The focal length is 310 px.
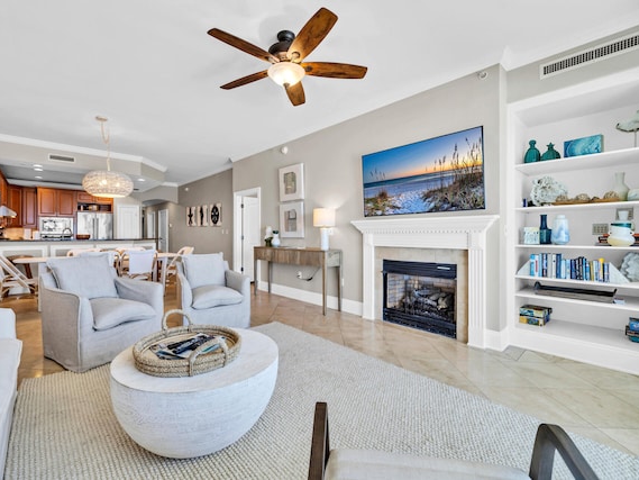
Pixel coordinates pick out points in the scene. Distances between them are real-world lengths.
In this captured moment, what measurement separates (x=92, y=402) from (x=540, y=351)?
348 cm

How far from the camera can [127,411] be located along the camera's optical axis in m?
1.27

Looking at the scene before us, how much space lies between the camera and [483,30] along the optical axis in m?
2.55

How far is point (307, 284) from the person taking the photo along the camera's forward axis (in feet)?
15.6

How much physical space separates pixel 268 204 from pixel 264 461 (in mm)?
4350

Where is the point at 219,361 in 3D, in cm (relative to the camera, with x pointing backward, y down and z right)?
(-146, 57, -47)

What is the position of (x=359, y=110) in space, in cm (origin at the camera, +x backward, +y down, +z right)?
(-392, -159, 49)

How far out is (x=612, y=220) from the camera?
288 cm

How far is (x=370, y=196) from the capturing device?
3.85m

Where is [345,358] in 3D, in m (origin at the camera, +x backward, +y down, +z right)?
(-2.63, 0.98, 0.21)

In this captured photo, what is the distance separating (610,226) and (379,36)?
2451 millimetres

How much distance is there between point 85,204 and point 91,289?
24.2 feet

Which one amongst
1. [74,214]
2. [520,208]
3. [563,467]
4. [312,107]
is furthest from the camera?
[74,214]

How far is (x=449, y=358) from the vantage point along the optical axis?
273 cm

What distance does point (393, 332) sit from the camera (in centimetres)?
340

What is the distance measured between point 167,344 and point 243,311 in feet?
5.36

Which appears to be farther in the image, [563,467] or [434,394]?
[434,394]

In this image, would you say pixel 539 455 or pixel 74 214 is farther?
pixel 74 214

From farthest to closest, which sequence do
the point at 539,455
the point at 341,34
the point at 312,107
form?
the point at 312,107 > the point at 341,34 > the point at 539,455

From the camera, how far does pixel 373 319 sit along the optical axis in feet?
12.5

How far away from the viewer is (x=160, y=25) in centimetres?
234

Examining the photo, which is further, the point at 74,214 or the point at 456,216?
the point at 74,214

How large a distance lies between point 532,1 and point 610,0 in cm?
52
